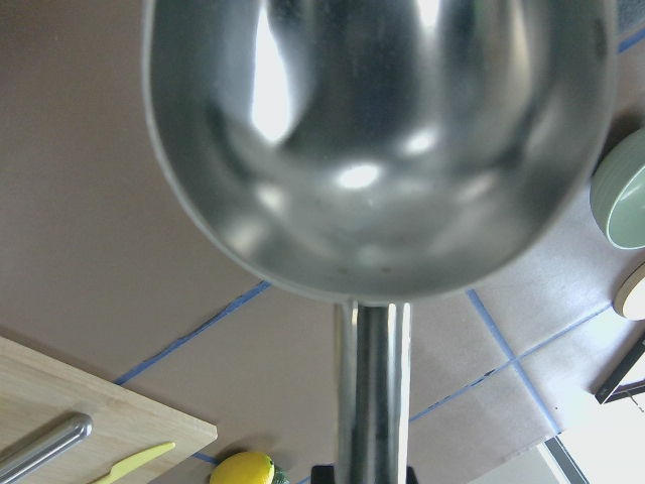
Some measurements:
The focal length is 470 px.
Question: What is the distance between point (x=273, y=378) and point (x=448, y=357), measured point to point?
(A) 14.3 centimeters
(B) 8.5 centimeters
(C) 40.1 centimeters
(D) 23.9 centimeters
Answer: (D) 23.9 centimeters

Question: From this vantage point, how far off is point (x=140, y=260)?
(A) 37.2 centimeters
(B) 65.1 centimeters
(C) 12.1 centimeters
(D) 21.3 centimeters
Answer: (A) 37.2 centimeters

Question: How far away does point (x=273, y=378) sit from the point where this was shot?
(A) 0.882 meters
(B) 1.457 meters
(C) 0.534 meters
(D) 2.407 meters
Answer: (C) 0.534 meters

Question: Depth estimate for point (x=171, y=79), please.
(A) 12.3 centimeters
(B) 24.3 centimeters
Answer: (A) 12.3 centimeters

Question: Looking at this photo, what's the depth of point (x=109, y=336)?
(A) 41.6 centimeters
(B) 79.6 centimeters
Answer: (A) 41.6 centimeters

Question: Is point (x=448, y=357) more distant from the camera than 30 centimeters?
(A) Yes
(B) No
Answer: (A) Yes

